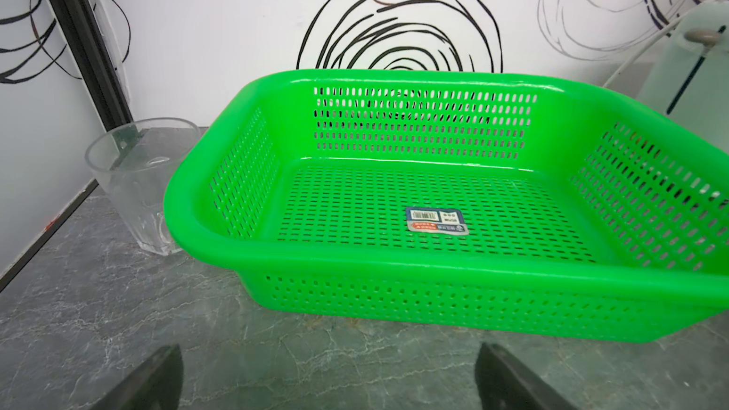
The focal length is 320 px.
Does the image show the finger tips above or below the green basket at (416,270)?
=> below
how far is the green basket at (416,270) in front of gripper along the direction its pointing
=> about 5.2 centimeters
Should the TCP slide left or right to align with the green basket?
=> right
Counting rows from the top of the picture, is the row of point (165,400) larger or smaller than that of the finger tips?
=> larger
